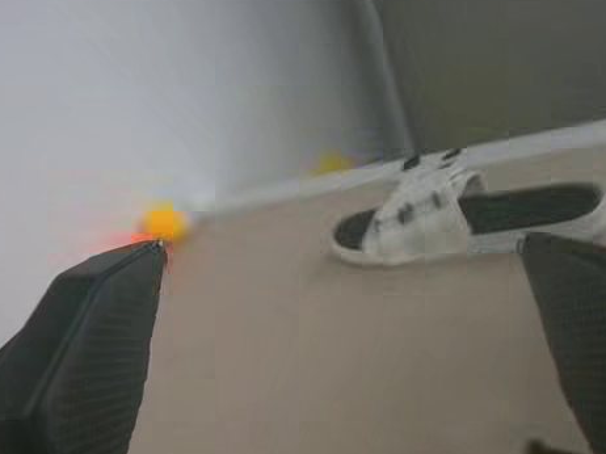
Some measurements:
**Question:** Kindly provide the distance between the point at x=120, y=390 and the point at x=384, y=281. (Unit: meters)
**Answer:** 0.443

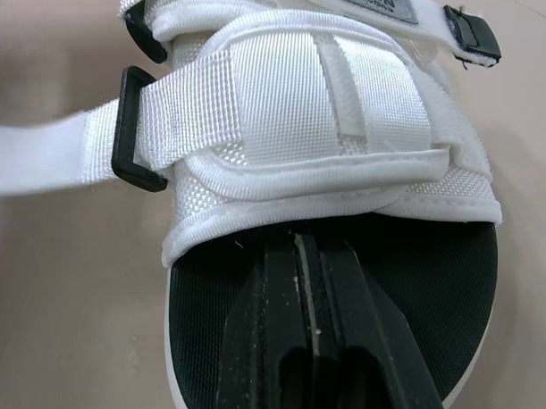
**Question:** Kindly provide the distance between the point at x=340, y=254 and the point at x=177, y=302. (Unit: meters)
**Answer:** 0.047

